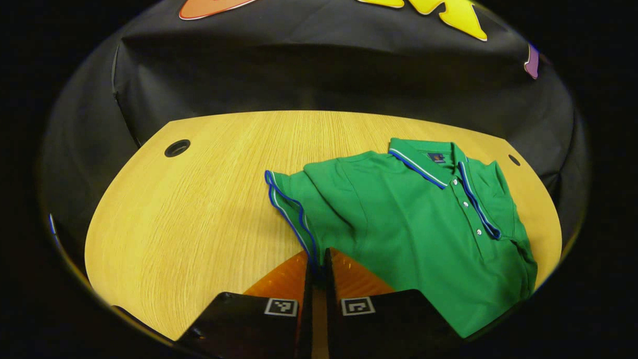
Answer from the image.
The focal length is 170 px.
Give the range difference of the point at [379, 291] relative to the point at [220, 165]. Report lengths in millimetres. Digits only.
-121

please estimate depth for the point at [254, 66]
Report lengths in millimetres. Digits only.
206

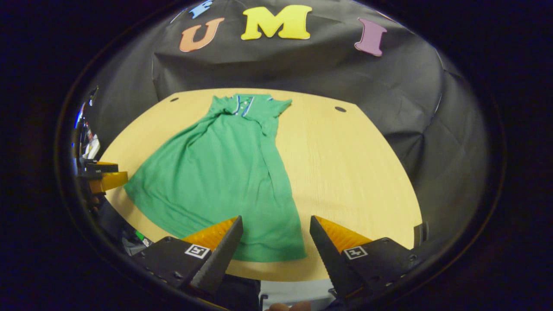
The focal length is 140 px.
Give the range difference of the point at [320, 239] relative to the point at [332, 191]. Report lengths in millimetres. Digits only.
-125

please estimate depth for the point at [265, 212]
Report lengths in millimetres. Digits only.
199

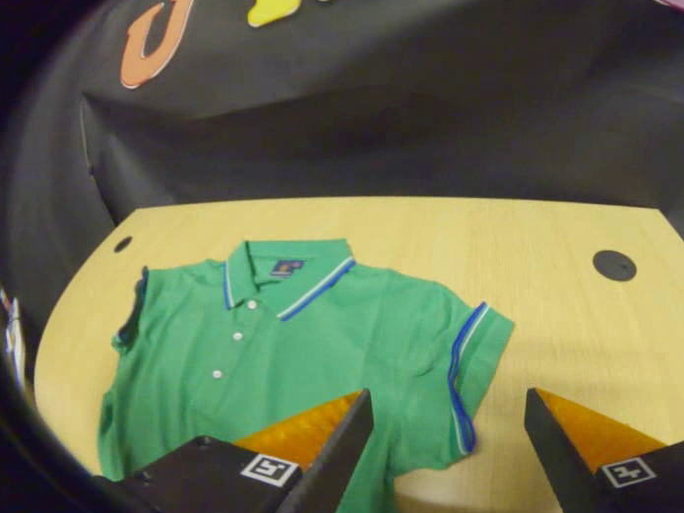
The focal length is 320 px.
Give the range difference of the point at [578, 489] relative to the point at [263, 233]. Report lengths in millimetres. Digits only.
-406

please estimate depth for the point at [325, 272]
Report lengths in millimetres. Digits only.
343

